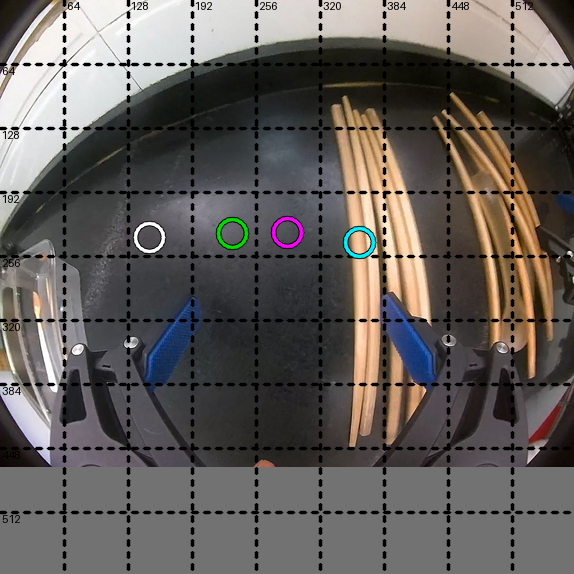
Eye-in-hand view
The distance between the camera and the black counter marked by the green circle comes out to 15.6 cm.
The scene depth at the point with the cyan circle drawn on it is 14.1 cm.
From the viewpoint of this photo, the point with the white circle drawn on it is 16.5 cm away.
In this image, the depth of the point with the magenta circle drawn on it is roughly 15.2 cm.
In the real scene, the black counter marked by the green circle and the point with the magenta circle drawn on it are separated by 4.0 cm, point to point.
